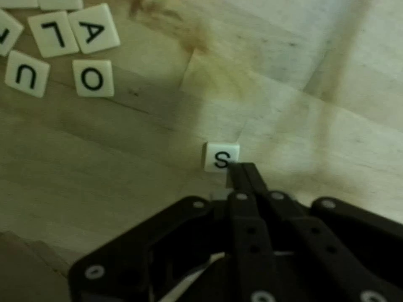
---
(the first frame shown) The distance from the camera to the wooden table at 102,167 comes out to 183 mm.
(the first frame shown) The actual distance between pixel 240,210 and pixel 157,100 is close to 78 mm.
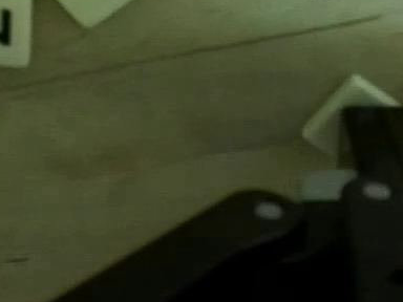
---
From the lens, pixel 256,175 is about 183 mm away.
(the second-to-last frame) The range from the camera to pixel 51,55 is 144 mm.
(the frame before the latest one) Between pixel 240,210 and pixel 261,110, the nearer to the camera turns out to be pixel 240,210.
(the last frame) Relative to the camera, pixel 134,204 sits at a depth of 187 mm.
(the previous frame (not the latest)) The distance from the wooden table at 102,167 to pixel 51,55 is 69 mm.
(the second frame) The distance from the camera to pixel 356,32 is 161 mm.
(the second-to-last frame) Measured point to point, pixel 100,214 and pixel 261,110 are 123 mm apart.
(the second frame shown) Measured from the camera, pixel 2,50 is 156 mm away.
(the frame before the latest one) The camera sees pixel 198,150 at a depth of 180 mm.
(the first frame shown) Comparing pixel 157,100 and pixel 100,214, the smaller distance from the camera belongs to pixel 157,100.
